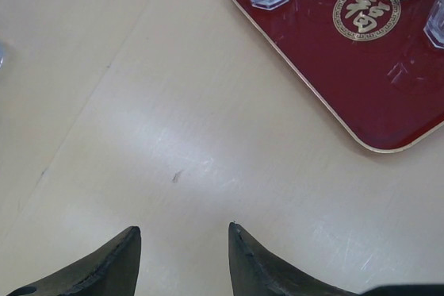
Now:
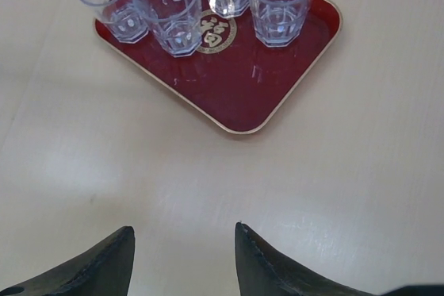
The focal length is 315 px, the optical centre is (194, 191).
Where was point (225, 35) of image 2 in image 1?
[383, 21]
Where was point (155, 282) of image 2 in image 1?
[225, 287]
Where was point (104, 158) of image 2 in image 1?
[199, 135]
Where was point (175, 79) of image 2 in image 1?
[305, 64]
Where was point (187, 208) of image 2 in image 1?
[281, 217]
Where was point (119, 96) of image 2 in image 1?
[232, 68]
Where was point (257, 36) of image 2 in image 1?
[425, 29]
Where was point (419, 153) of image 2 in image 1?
out of view
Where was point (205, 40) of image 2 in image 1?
[355, 22]
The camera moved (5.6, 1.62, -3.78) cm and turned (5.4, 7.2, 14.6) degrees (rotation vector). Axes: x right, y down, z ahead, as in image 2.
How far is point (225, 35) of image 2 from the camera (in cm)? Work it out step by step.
Match in image 1: (383, 21)
Lens distortion: small
Without the rotation = (383, 21) rotated by (-5.4, -7.2, -14.6) degrees = (286, 33)
Parallax in x = 286 - 225 = 61 px
Pixels from centre = 286 - 194 = 92 px
Depth = (focal length × move right - pixels from centre × move ahead) / parallax = (315 × 5.6 - 92 × (-3.78)) / 61 = (1764 - (-347.76)) / 61 = 2111.76 / 61 = 34.6 cm
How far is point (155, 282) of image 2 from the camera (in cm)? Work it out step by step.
Match in image 1: (225, 287)
Lens distortion: small
Without the rotation = (225, 287) rotated by (-5.4, -7.2, -14.6) degrees = (214, 313)
Parallax in x = 214 - 155 = 59 px
Pixels from centre = 214 - 194 = 20 px
Depth = (focal length × move right - pixels from centre × move ahead) / parallax = (315 × 5.6 - 20 × (-3.78)) / 59 = (1764 - (-75.6)) / 59 = 1839.6 / 59 = 31.2 cm
